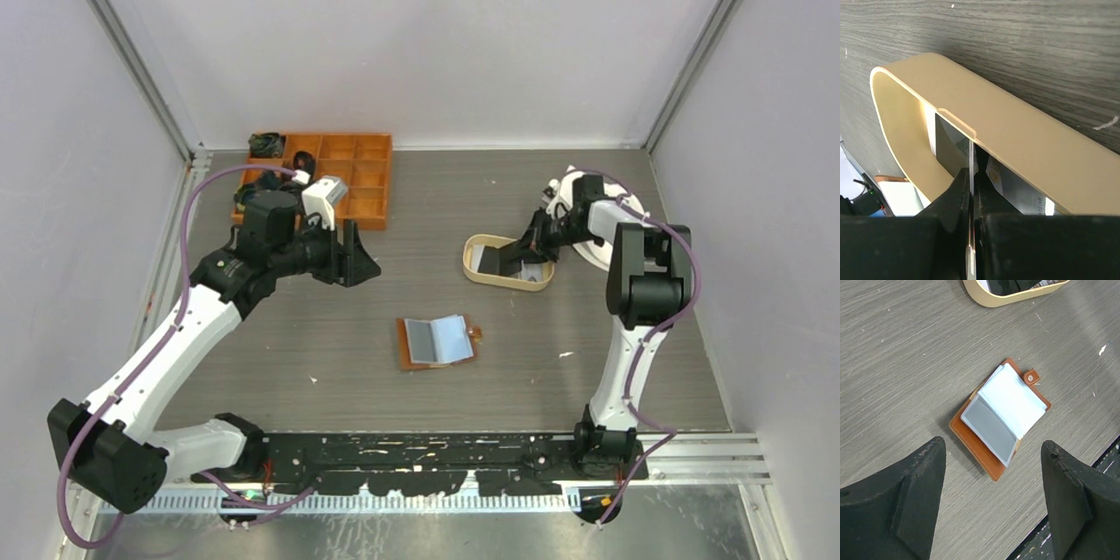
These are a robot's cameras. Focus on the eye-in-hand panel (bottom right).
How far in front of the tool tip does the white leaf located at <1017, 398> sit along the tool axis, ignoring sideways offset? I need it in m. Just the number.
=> 0.195
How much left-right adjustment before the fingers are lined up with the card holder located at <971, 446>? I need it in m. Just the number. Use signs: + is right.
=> -0.029
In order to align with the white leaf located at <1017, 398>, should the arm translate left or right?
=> right
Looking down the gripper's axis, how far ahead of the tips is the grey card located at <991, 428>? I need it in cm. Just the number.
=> 13.6
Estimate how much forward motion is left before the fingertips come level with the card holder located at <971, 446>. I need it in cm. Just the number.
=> 10.4
